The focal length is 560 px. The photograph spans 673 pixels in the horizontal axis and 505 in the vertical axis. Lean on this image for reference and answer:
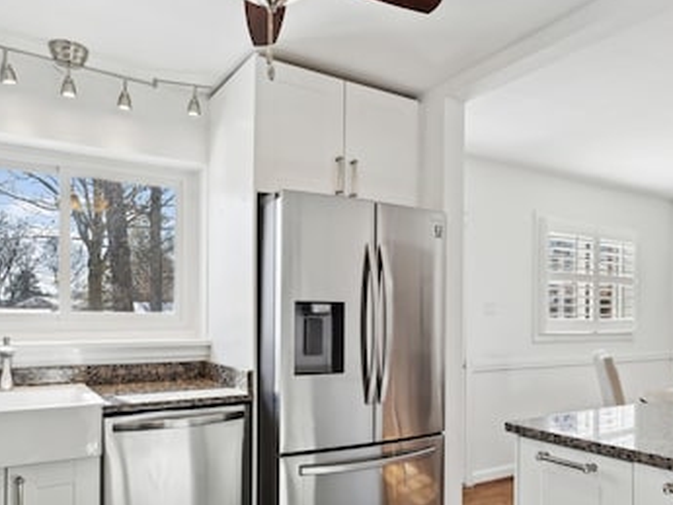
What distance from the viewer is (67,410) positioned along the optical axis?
203 cm

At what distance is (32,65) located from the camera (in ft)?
8.80

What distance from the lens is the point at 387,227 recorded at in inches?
101

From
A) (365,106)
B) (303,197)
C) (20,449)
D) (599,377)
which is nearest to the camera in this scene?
(20,449)

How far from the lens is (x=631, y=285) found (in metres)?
5.26

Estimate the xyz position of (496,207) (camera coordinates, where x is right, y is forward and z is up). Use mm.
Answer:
(1251, 4384, 331)

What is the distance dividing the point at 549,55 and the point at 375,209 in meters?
0.97

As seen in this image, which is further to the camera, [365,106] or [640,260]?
[640,260]

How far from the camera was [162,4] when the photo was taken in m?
2.26

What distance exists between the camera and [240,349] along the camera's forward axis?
100 inches

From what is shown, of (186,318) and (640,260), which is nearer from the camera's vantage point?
(186,318)

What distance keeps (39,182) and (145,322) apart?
849mm

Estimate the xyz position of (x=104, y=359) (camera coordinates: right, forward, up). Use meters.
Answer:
(-1.14, 2.72, -0.54)

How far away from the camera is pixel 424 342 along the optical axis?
8.62 feet

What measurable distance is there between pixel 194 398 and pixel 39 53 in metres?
1.68

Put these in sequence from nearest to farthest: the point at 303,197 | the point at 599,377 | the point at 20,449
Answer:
the point at 20,449
the point at 303,197
the point at 599,377

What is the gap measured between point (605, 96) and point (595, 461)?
2407mm

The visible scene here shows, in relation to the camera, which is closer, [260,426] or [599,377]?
[260,426]

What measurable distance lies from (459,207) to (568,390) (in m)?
2.57

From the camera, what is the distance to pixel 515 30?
2.43 metres

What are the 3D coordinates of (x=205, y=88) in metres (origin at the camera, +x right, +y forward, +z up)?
(-0.67, 3.03, 0.83)

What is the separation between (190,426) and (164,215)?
4.15 feet

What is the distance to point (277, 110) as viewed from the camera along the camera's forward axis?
8.51 ft
